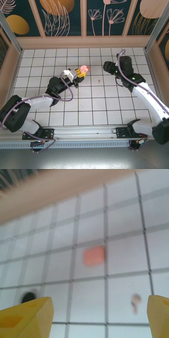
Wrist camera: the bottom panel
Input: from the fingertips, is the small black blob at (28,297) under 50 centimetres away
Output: yes
